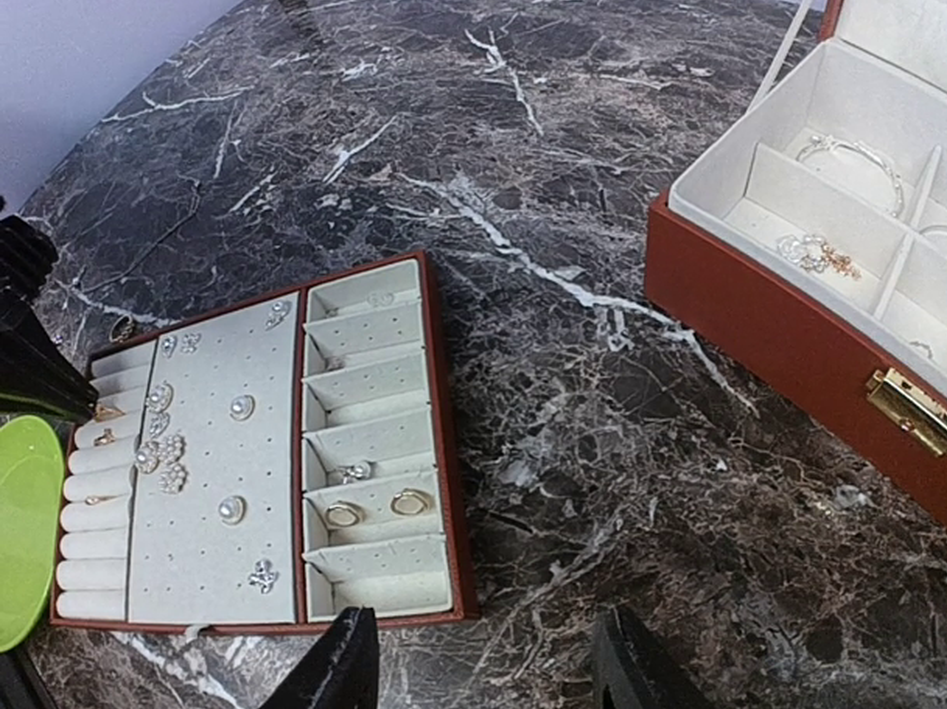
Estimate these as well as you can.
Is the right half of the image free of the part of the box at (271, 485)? yes
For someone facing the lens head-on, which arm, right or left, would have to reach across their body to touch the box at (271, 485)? left
